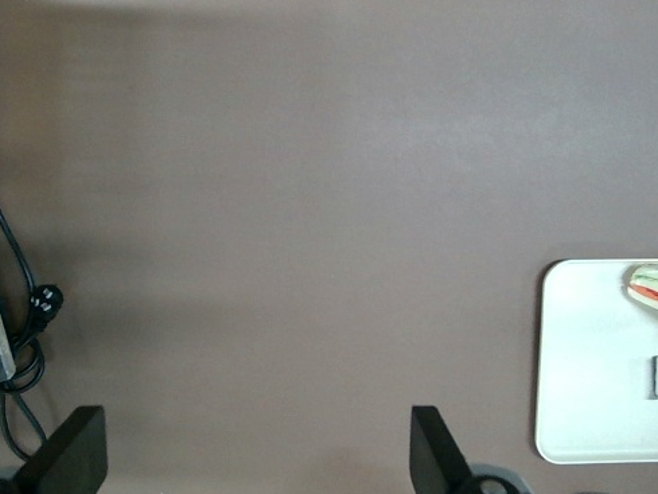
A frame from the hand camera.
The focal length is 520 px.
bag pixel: Not visible.
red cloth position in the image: Not in this picture.
